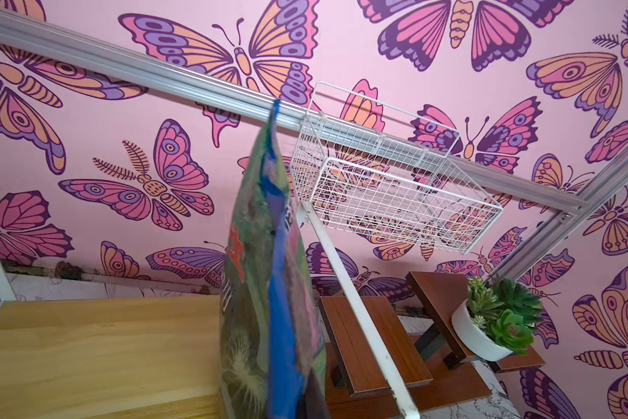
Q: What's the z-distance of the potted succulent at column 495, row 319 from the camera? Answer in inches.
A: Close to 13.6in.
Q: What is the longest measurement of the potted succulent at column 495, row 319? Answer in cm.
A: I'd guess 11.5cm.
